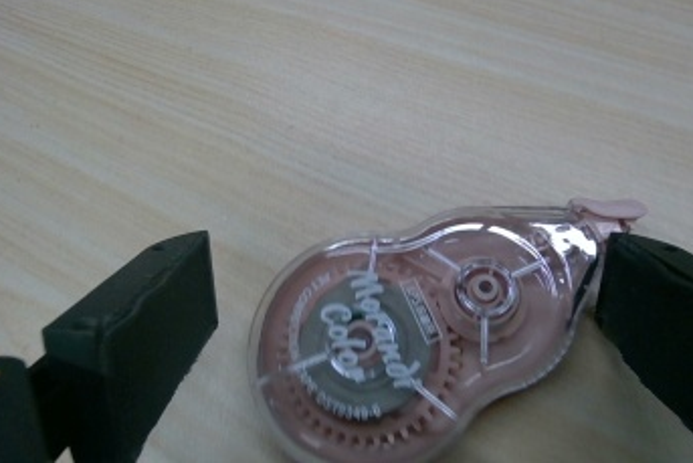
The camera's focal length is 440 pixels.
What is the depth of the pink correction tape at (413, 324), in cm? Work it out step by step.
Actual span: about 6.6 cm
Edges: (253, 382), (584, 298)
Span in pixels = sqrt((584 - 253)^2 + (382 - 298)^2) = 341 px
Distance = focal length * actual span / span in pixels = 440 * 6.6 / 341 = 8.5 cm
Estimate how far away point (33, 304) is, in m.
0.126
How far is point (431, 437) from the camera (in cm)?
7.7
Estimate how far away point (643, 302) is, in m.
0.075
